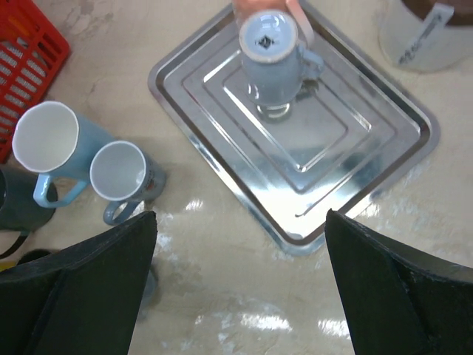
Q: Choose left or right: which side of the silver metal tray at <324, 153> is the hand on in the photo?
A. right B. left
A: B. left
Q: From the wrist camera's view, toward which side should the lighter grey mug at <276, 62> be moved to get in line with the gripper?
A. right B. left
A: B. left
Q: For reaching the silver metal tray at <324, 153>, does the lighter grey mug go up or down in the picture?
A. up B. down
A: B. down
